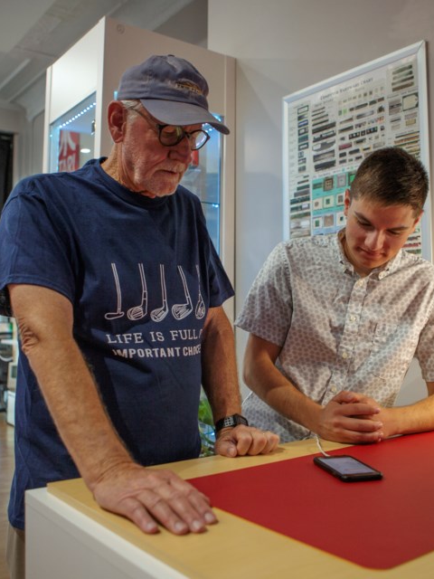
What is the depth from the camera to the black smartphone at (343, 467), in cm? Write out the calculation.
Edges: (313, 459), (382, 478)
True span parallel to the image plane: about 12.6 cm
Span in pixels = sqrt((382 - 313)^2 + (478 - 459)^2) = 72 px
Focal length: about 620 px
Depth = focal length * true span / span in pixels = 620 * 12.6 / 72 = 108.5 cm
